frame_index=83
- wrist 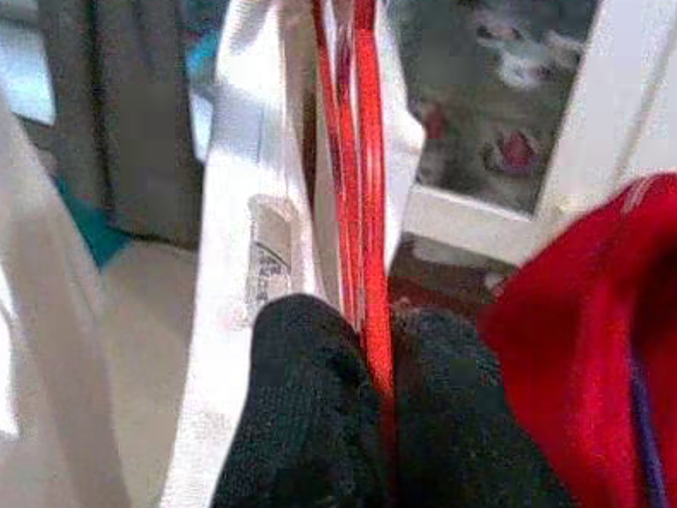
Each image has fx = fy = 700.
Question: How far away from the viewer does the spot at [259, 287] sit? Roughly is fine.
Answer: About 5 in.

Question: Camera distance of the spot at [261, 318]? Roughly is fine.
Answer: Close to 3 in.

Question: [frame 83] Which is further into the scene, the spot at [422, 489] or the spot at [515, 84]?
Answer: The spot at [515, 84].

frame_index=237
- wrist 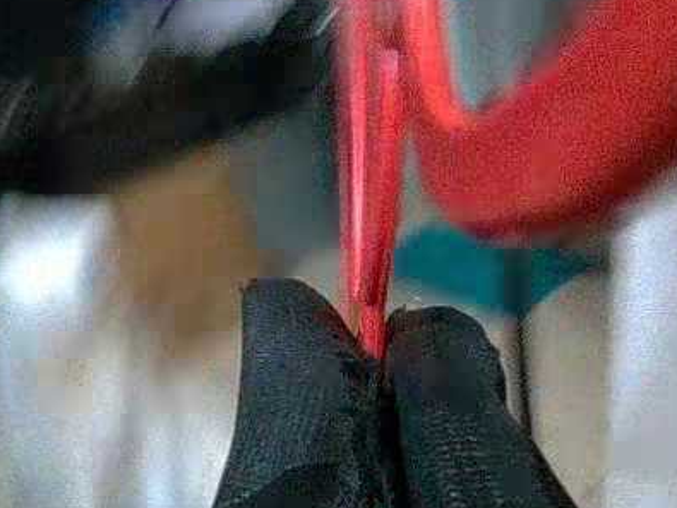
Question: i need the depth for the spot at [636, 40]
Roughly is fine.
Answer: Depth: 3 in.

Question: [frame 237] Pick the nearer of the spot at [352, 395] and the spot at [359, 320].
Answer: I'd say the spot at [352, 395].

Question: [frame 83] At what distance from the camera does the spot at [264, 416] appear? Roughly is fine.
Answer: Around 3 in.

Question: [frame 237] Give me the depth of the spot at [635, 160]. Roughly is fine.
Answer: Depth: 3 in.

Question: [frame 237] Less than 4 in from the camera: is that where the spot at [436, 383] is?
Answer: yes

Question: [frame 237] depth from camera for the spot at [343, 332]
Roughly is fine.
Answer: About 3 in.

